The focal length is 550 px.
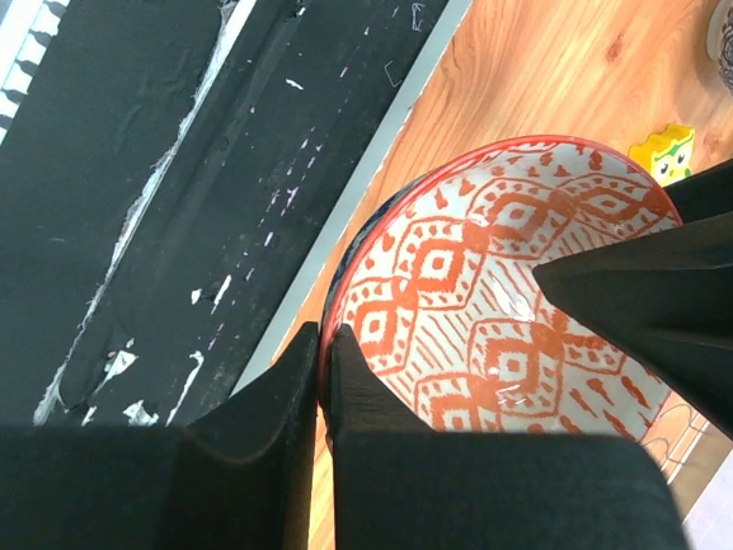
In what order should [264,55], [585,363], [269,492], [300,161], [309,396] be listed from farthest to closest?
[300,161], [264,55], [585,363], [309,396], [269,492]

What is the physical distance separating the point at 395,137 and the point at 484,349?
12.8 cm

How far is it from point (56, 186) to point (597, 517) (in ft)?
0.70

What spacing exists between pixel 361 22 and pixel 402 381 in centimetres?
15.8

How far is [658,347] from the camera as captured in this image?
14.6 cm

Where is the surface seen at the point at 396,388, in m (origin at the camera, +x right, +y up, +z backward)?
(0.010, -0.038, -0.185)

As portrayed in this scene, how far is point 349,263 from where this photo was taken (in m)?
0.13

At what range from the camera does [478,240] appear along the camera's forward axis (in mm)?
183

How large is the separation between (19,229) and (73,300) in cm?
3.6

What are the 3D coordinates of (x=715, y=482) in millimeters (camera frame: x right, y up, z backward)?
(341, -202, -544)

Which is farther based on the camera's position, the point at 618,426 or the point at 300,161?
the point at 300,161

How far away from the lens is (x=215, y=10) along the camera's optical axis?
0.20 metres

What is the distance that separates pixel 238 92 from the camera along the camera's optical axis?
0.22m

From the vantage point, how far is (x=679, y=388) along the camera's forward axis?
0.473 feet

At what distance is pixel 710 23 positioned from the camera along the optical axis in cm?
37.5

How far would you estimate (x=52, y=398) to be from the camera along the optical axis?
0.23 m

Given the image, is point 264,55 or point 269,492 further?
point 264,55

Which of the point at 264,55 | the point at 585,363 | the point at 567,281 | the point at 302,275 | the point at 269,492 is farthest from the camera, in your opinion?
the point at 302,275

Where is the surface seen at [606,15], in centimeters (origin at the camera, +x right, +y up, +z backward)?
(14.2, 15.3, -32.2)

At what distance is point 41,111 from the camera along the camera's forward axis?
18.4 centimetres

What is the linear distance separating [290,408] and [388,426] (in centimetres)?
1.7

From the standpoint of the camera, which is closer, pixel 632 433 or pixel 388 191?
pixel 632 433

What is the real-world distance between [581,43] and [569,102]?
0.03 metres
